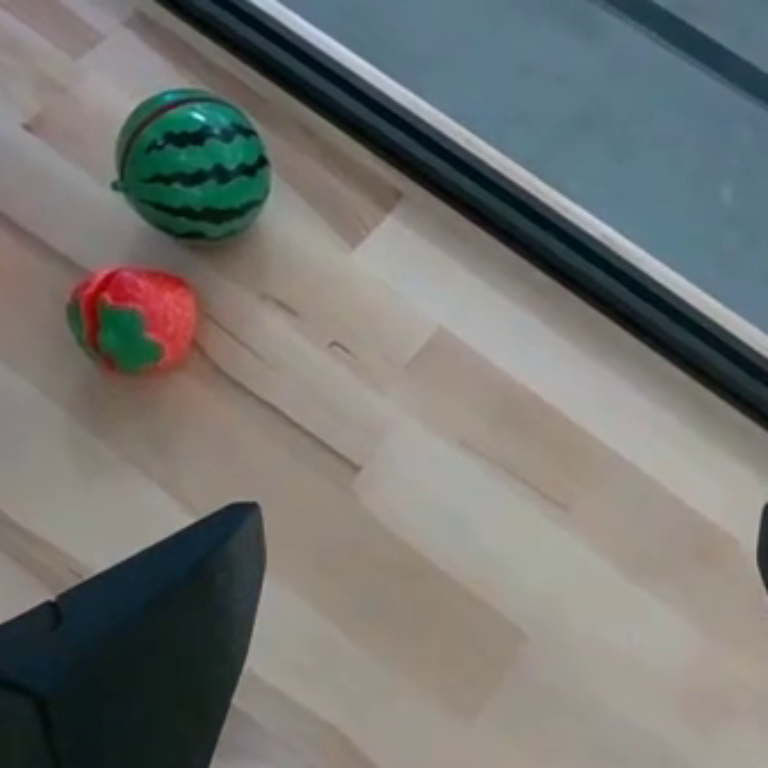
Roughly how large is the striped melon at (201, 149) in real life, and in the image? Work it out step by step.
Real size: about 5.8 cm
Opposite edges: (162, 228), (225, 102)
Size in the image = sqrt((225 - 162)^2 + (228 - 102)^2) = 141 px
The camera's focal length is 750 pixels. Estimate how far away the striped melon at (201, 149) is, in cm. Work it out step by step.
Distance = focal length * real size / size in the image = 750 * 5.8 / 141 = 30.9 cm
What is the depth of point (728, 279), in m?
1.386
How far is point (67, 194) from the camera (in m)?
0.342
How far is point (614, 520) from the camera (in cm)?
32.1
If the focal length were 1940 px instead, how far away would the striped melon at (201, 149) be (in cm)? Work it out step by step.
Distance = focal length * real size / size in the image = 1940 * 5.8 / 141 = 79.8 cm
